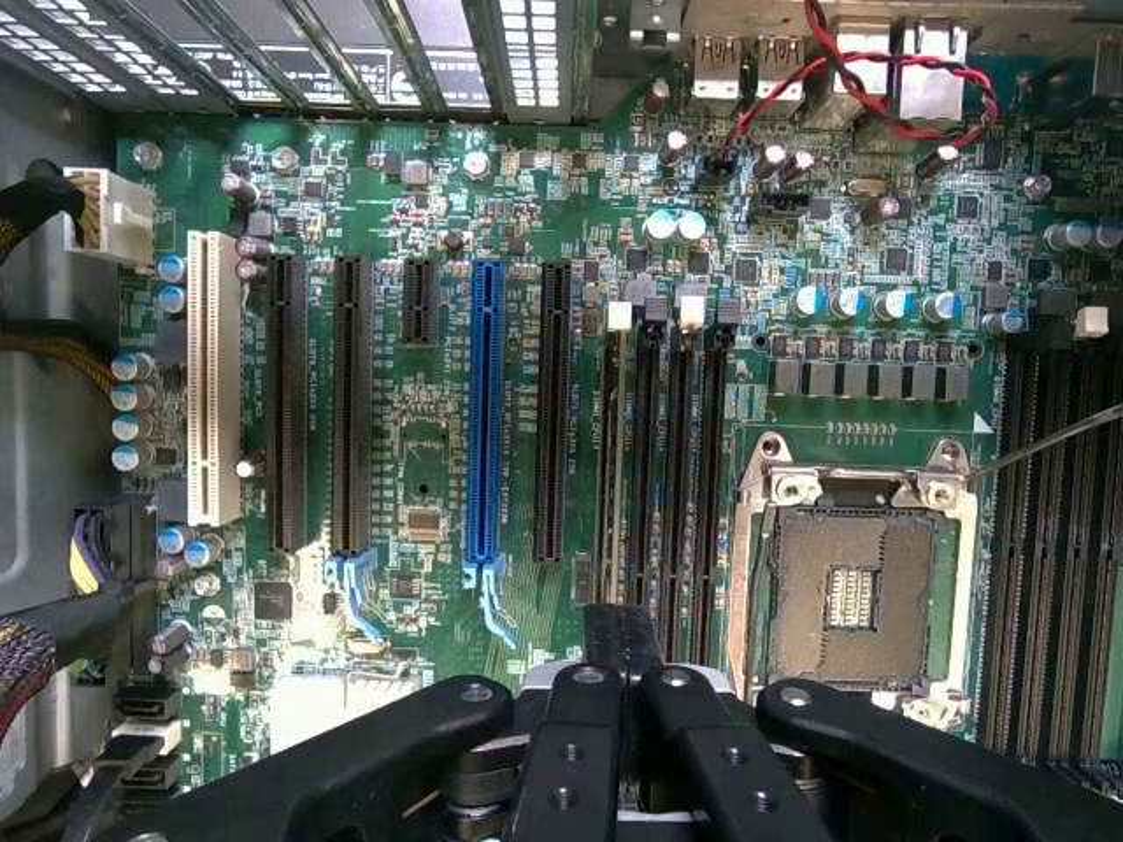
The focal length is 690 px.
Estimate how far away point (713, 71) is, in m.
0.188
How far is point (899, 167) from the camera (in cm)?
20.6
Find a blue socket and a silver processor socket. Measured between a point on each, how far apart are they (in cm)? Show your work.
Blue socket: at (483, 411), depth ~ 20.7 cm
Silver processor socket: at (851, 570), depth ~ 21.4 cm
Offset in the image plane ~ 12.4 cm
Depth offset = 21.4 - 20.7 = 0.7 cm
Distance = sqrt(offset in the image plane**2 + depth offset**2) = sqrt(12.4**2 + 0.7**2) = 12.4 cm
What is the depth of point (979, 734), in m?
0.219
